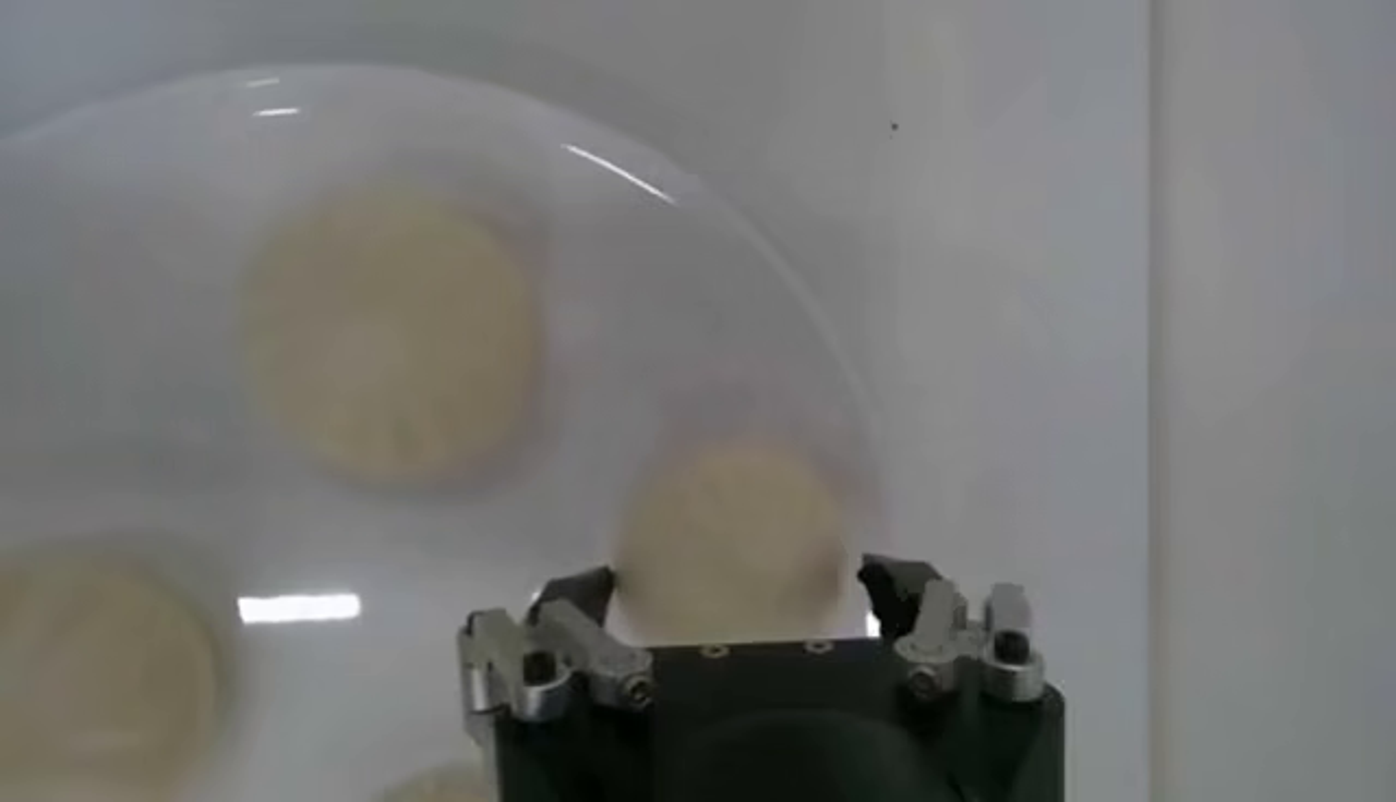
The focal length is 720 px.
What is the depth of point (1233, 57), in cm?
38.1
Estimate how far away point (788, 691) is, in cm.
14.9
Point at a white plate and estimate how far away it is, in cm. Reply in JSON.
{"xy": [147, 184], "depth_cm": 18.7}
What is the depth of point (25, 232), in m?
0.176
